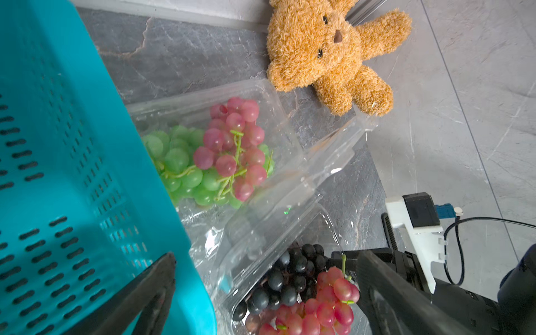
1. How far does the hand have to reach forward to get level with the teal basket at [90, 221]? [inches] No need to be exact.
Approx. 2in
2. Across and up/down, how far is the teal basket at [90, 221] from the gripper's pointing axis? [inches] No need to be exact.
6in left, 1in down
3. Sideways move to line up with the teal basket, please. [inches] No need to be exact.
6in left
